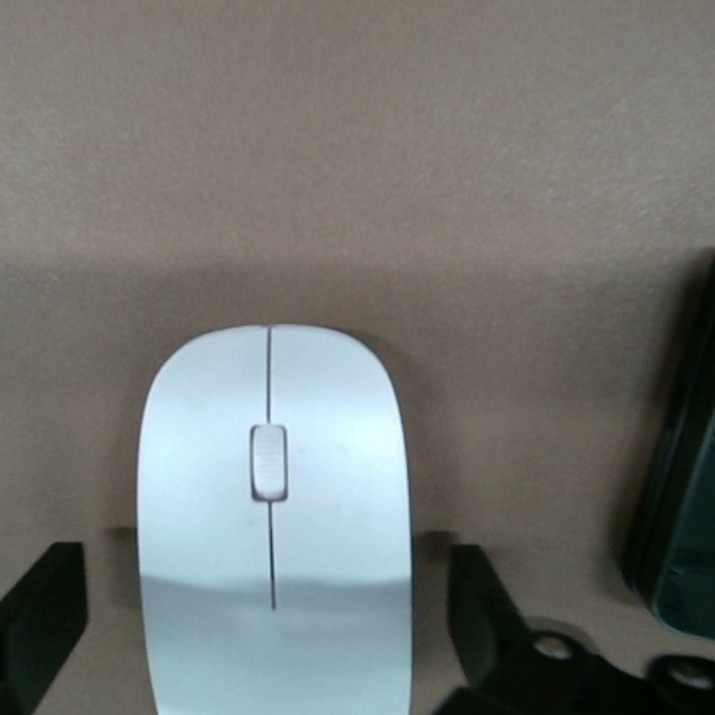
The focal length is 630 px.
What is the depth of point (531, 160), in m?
0.134
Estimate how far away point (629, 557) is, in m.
0.143
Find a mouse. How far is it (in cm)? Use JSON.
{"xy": [276, 518], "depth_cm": 12.7}
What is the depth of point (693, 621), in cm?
13.5
